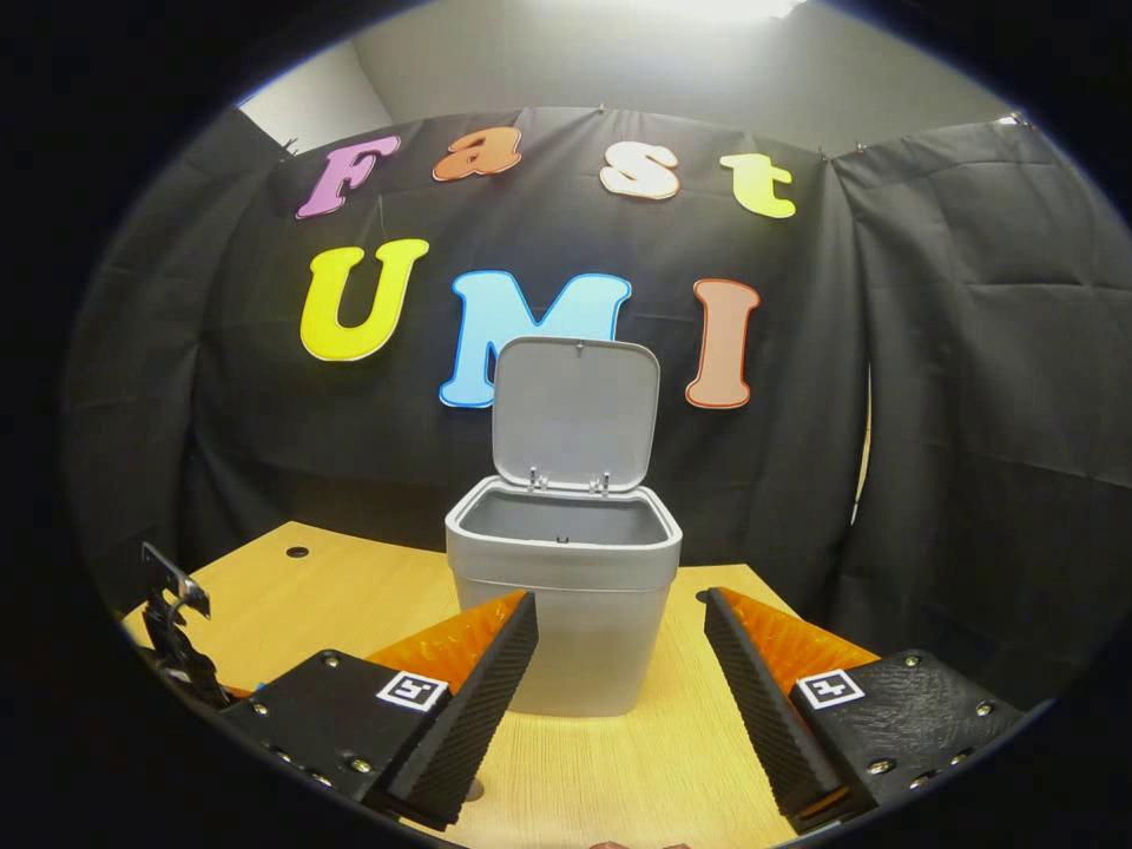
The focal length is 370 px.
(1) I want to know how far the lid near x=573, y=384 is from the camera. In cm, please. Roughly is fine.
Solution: Roughly 43 cm from the viewpoint.
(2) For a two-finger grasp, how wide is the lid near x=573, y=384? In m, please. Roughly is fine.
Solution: Somewhere near 0.19 m.
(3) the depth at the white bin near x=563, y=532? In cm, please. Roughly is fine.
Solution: I'd say 47 cm.
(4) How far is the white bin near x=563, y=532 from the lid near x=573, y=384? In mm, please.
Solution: Estimated: 213 mm.
